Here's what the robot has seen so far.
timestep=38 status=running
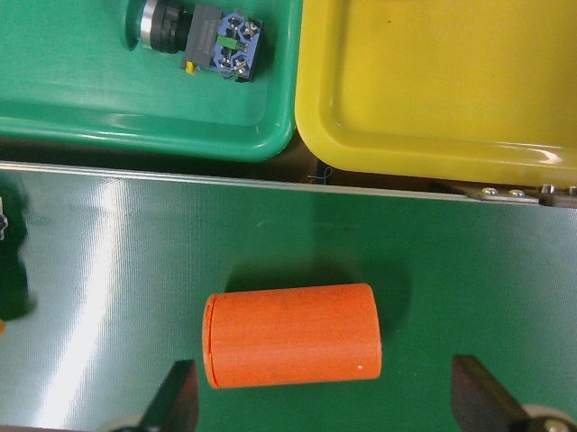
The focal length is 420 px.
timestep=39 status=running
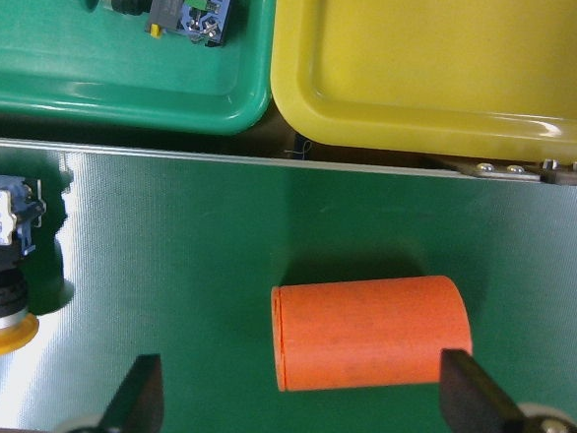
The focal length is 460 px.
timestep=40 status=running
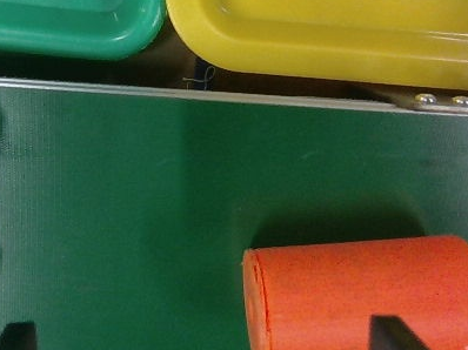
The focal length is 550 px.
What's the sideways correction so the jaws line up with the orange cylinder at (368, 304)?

About 6.0cm right.

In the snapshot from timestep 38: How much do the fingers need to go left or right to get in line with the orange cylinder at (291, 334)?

Approximately 1.1cm left.

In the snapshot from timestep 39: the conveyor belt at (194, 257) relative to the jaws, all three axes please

The move is 4.5cm left, 2.2cm up and 6.1cm forward.

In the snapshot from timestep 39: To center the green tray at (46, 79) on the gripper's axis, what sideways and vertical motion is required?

I'd say 13.8cm left and 11.3cm up.

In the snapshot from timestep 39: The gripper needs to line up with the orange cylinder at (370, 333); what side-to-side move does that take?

Close to 3.2cm right.

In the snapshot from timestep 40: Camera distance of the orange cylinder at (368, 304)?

18.6cm.

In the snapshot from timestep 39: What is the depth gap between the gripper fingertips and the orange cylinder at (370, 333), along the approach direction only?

About 2.9cm.

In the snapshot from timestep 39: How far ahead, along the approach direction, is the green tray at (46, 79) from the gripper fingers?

11.7cm ahead.

